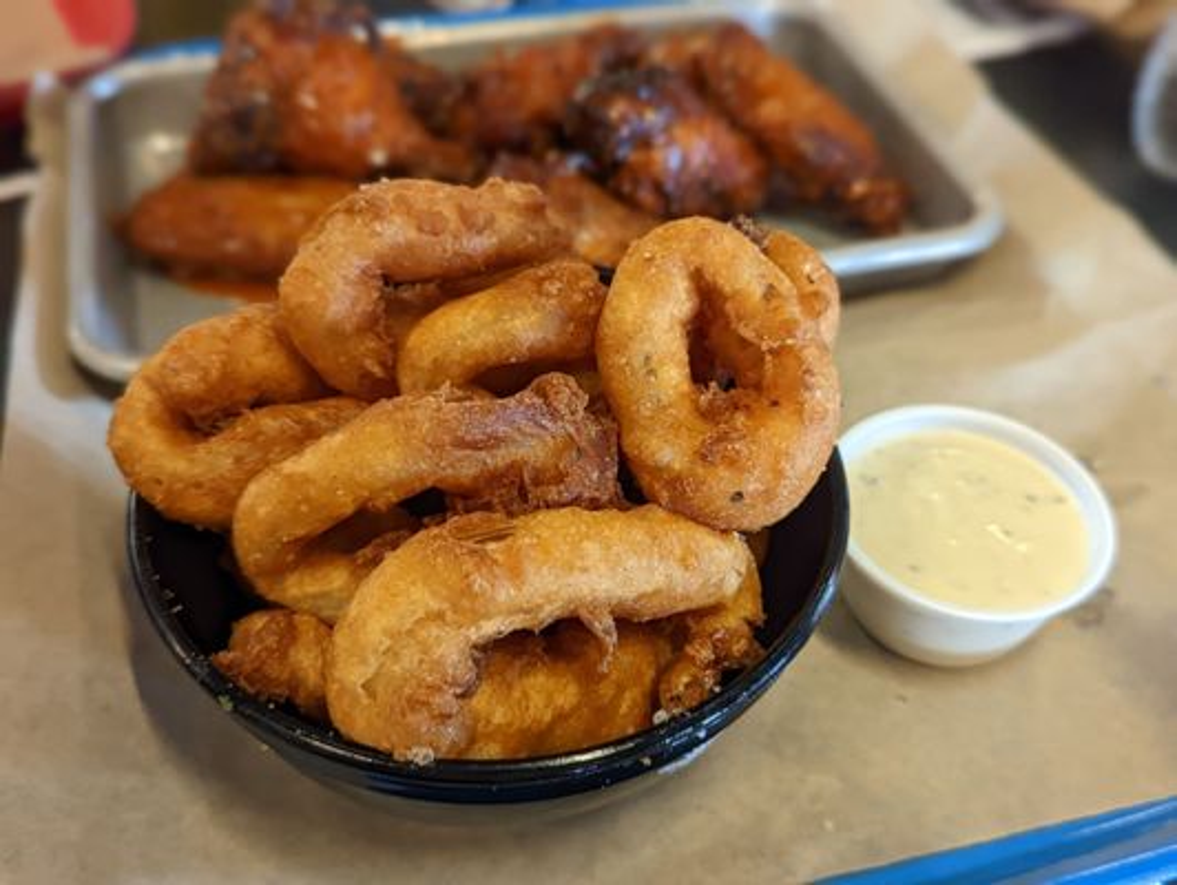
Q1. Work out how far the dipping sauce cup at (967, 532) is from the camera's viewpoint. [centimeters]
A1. Its depth is about 46.5cm.

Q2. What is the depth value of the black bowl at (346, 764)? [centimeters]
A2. Its depth is about 35.9cm.

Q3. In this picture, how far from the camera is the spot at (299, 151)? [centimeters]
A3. I'd say 60.0cm.

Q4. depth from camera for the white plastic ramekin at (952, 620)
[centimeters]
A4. It's about 43.7cm away.

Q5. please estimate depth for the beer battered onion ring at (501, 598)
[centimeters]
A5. Estimated at 35.5cm.

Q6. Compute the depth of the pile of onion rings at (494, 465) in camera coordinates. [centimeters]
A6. The depth is 37.6cm.

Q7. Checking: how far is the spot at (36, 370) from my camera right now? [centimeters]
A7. About 54.3cm.

